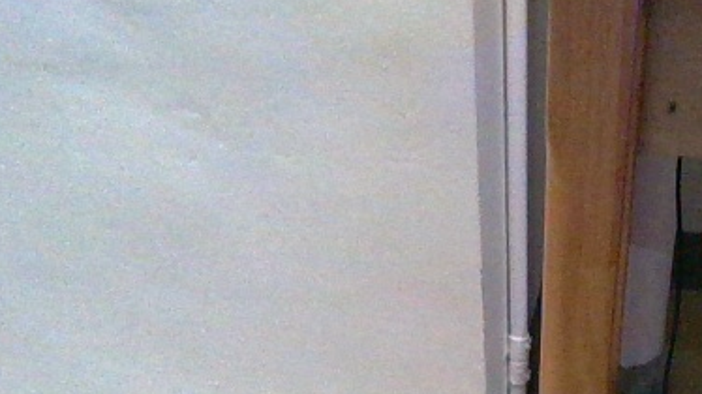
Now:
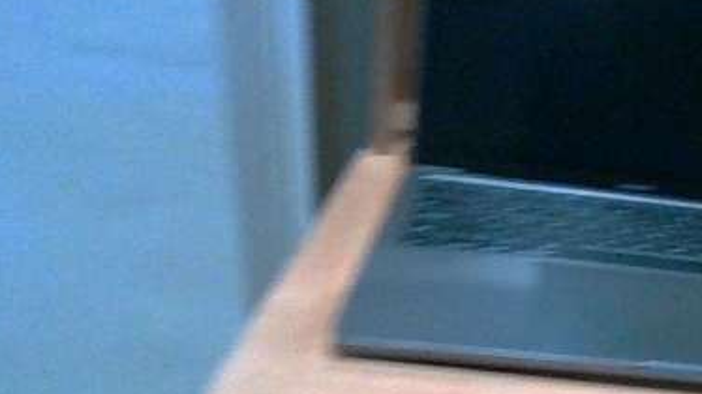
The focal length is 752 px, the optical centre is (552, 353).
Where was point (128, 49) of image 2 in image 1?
out of view
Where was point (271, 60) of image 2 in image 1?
out of view
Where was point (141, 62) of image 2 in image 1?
out of view
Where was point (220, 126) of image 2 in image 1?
out of view
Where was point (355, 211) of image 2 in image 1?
out of view
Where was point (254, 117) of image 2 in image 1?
out of view
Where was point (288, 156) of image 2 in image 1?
out of view
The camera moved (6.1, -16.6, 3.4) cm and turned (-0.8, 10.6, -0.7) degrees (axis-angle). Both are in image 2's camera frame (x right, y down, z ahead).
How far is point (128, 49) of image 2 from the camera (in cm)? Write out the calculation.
Match in image 1: out of view, so can't triangulate
Depth ≈ 48.4 cm
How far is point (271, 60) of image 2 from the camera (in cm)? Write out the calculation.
Match in image 1: out of view, so can't triangulate
Depth ≈ 52.4 cm
